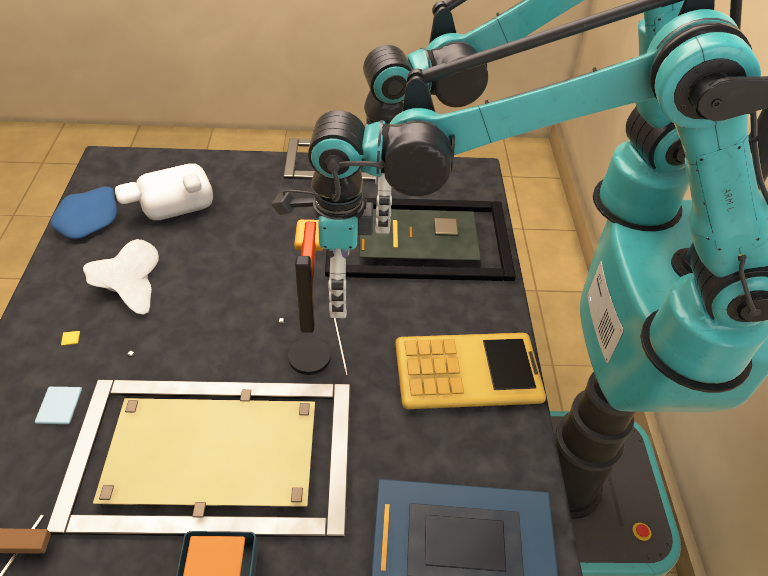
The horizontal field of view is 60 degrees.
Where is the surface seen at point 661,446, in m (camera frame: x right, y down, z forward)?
(0.861, 0.492, 2.058)

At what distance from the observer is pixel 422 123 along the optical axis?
0.79 m

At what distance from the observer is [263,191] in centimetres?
180.0

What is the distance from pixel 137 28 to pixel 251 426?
2.28 metres

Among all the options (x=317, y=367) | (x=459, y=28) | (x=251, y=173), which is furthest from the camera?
(x=459, y=28)

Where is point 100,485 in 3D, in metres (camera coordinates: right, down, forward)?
(-0.513, 0.357, 1.199)

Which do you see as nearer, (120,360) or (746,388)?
(746,388)

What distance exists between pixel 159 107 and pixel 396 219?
6.467ft

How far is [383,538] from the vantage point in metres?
1.16

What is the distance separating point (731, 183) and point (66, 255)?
1439 millimetres

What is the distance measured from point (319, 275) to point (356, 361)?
0.885 feet

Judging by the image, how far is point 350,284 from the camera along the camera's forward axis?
1582mm

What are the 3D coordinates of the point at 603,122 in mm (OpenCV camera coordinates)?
(878, -662, 2651)

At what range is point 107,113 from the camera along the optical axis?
3207mm

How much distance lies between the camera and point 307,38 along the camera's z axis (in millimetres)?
2932

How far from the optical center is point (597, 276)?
1.31 m

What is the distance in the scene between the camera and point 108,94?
313.1cm

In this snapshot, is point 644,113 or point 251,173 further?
point 251,173

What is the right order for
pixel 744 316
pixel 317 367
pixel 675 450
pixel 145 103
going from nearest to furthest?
pixel 744 316 → pixel 317 367 → pixel 675 450 → pixel 145 103

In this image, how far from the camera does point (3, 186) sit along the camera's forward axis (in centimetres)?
290.9

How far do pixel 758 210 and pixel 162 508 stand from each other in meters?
1.06

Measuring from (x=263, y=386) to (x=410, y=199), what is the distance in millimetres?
678
